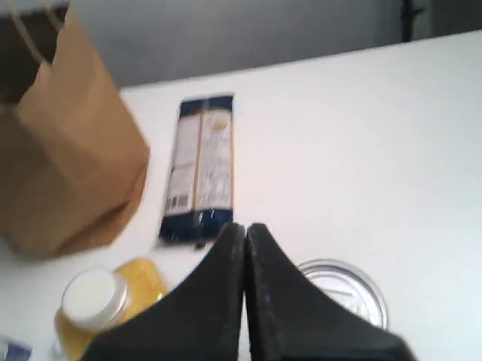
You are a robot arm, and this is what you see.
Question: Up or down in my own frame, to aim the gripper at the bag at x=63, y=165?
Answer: down

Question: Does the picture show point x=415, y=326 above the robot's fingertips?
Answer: no

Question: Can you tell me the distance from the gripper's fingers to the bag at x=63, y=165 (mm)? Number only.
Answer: 304

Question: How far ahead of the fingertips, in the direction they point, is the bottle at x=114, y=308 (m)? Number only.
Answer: 0.097

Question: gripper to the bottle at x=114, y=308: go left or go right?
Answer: left

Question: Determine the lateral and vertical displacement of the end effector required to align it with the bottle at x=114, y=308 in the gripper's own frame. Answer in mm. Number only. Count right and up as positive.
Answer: -83, -100

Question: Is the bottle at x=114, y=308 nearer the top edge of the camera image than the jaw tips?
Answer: no

